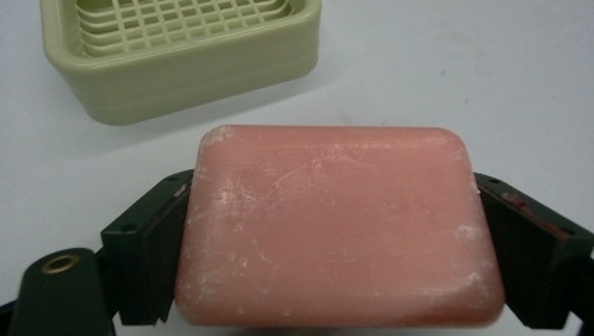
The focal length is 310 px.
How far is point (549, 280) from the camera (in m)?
0.06
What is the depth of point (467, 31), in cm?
19.6
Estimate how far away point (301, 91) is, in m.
0.16
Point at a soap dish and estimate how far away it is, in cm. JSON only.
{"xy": [152, 58], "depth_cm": 12.3}
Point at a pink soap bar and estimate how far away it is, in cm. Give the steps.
Pixel: (336, 238)
Edges: (187, 226), (486, 226)
Apparent span = 486 - 187 = 299 px
True span ≈ 7.3 cm
Depth = focal length * true span / apparent span = 310 * 7.3 / 299 = 7.6 cm
